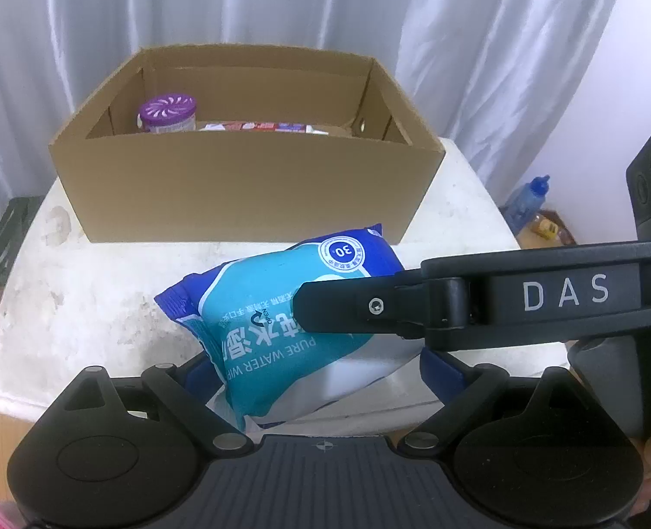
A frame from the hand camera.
The segment joining the open cardboard box near (x=248, y=189) and the white table near (x=87, y=298) has a length of 14.8 centimeters.
The segment joining the spot at (x=500, y=132) and the spot at (x=204, y=379) has a length of 72.3 centimeters.
The segment joining the spot at (x=181, y=146) and the spot at (x=56, y=283) has a length of 15.5 centimeters.
The segment joining the spot at (x=155, y=62) and the spot at (x=344, y=303) has a length of 35.9 centimeters.
The camera sees the white table near (x=87, y=298) at a depth of 19.9 centimeters.
Between the open cardboard box near (x=248, y=189) and the spot at (x=500, y=132), the lens is nearest to the open cardboard box near (x=248, y=189).
